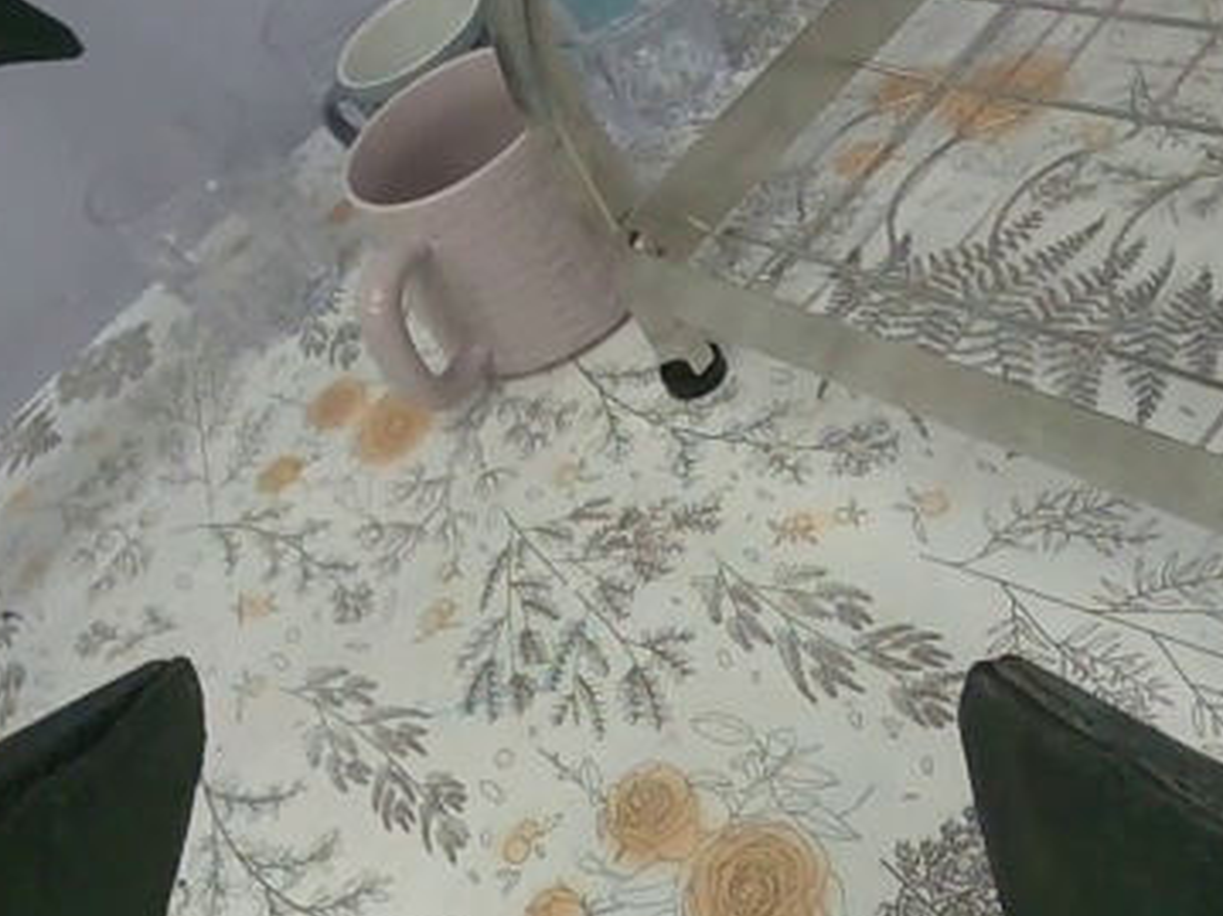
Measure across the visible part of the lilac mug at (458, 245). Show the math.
Actual size ≈ 11.6 cm
Edge pixels: (379, 116), (533, 368)
Apparent size = √((533 − 379)² + (368 − 116)²) = 295 px
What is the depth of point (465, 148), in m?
0.529
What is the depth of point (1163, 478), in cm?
31.2
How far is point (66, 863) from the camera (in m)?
0.111
